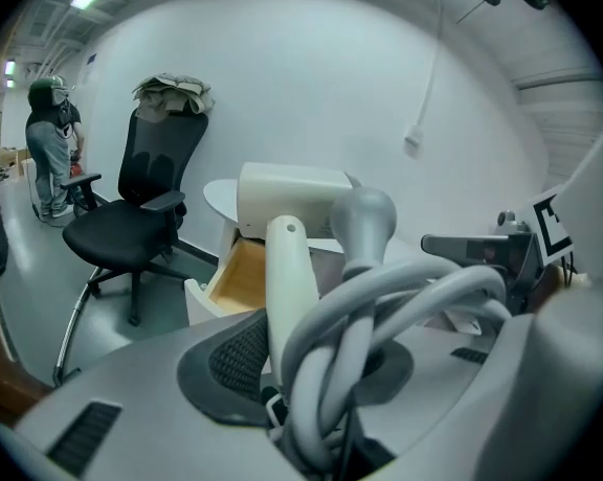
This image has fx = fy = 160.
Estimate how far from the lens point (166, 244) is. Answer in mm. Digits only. 591
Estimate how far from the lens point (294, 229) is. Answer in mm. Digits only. 122
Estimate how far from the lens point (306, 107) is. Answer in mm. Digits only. 662
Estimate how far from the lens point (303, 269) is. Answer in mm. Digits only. 109
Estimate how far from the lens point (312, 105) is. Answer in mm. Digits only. 656
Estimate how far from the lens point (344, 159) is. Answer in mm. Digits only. 770
